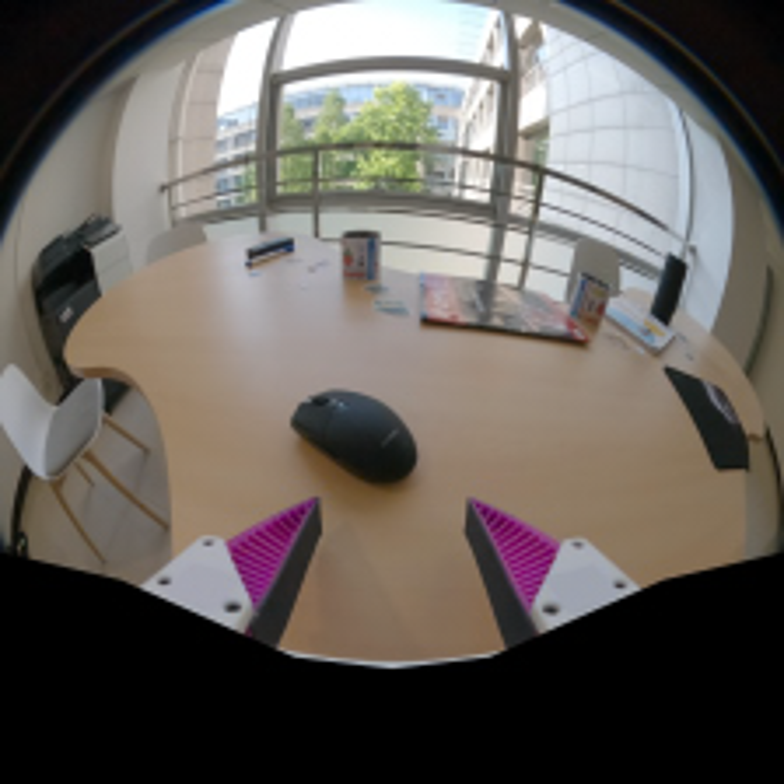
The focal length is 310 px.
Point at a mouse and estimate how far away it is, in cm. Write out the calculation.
Location: (358, 432)
Edge pixels: (340, 459), (381, 402)
Size in the image = sqrt((381 - 340)^2 + (459 - 402)^2) = 70 px
Physical size ≈ 5.4 cm
Depth = focal length * physical size / size in the image = 310 * 5.4 / 70 = 23.9 cm
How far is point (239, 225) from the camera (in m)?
1.746
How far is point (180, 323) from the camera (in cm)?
40.8
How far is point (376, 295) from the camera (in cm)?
48.2
